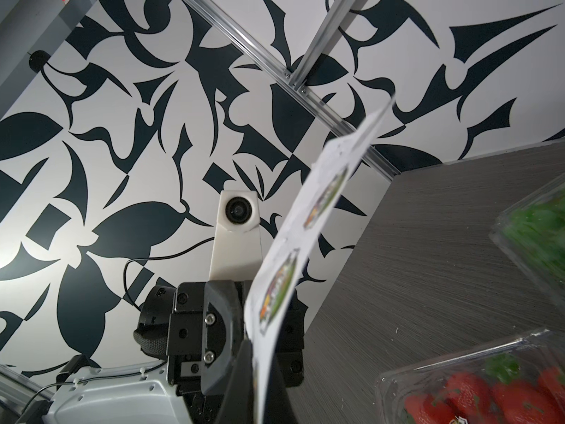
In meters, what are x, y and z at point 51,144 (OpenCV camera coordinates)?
(-0.576, -0.157, 0.533)

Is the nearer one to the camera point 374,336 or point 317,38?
point 374,336

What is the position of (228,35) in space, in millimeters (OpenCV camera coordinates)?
(-155, -464, 659)

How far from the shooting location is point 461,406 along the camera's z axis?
0.894 ft

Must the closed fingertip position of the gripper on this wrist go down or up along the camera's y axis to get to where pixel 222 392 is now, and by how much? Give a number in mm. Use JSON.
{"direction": "down", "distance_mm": 50}

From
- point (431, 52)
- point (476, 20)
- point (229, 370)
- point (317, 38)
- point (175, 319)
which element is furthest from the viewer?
point (317, 38)

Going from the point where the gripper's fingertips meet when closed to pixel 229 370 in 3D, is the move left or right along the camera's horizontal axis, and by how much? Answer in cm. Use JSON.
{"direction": "left", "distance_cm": 2.0}

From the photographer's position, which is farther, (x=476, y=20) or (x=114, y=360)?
(x=114, y=360)

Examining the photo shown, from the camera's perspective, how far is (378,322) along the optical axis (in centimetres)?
48.8

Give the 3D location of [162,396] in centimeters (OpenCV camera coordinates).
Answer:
(-12.7, 18.2, 23.6)

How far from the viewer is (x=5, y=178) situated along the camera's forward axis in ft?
1.654

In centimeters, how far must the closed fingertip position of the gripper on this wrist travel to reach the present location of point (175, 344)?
10.3

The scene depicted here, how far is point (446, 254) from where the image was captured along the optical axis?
18.07 inches

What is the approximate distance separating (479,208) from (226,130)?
0.588 metres

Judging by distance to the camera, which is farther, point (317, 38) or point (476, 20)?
point (317, 38)

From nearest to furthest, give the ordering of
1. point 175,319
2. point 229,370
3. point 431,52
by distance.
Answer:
point 229,370
point 175,319
point 431,52

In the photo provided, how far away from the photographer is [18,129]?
51.2 centimetres

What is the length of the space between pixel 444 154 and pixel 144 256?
31.44 inches

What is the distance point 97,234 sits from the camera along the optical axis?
56.4 cm

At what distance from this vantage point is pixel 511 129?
1.589 feet

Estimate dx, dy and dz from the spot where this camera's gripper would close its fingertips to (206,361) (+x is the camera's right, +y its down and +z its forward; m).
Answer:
(-0.038, 0.035, 0.048)

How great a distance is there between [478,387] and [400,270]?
0.847ft

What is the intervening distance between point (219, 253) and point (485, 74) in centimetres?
51.9

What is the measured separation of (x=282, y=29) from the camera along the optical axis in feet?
1.892

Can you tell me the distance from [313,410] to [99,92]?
77.1cm

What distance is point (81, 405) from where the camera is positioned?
0.780ft

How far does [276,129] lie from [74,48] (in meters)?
0.552
